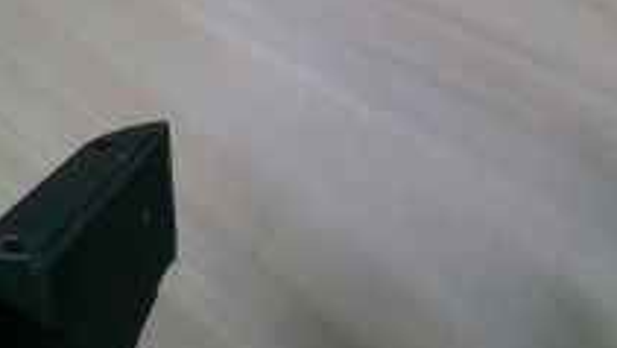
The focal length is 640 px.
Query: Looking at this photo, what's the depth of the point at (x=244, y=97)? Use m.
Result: 0.149 m
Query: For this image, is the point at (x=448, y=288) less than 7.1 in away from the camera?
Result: Yes
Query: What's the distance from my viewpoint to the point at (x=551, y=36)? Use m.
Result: 0.146 m
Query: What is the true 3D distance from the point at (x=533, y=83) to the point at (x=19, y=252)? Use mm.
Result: 114 mm
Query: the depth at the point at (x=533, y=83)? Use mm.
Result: 141 mm
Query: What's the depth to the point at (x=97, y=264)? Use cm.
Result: 7.4 cm
